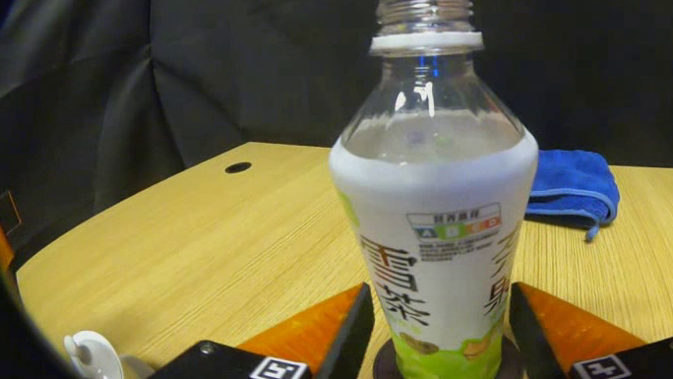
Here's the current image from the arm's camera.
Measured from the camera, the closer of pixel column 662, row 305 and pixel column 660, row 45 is pixel column 662, row 305.
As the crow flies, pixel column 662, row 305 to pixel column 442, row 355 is 17.8cm.
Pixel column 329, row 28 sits 40.9cm from the camera.
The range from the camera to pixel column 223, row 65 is 59.8cm.
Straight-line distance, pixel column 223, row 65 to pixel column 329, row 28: 30.0cm.
